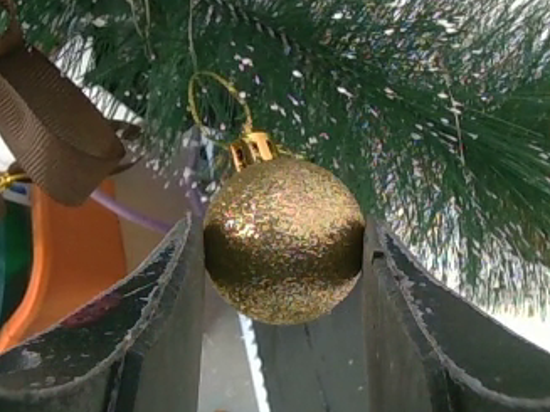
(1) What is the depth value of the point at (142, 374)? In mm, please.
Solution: Approx. 75 millimeters.
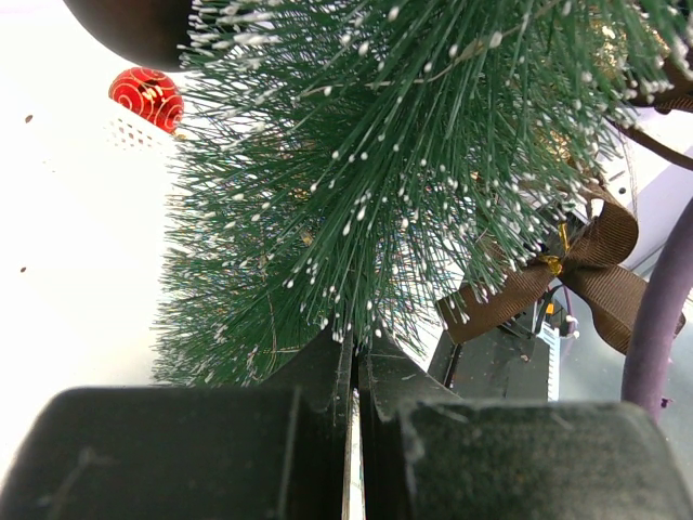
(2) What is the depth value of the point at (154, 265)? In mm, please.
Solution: Approx. 391 millimeters.
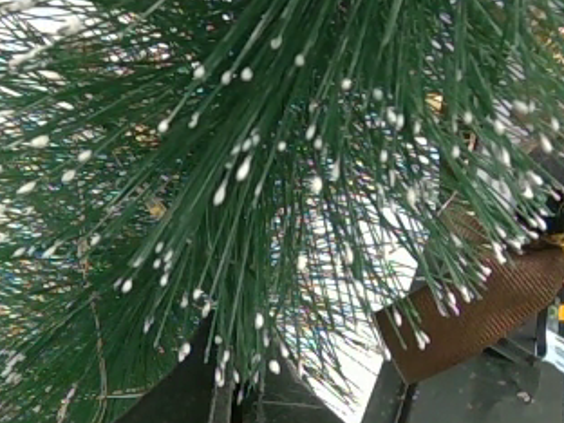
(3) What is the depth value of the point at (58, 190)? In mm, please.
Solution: Approx. 120 millimeters.
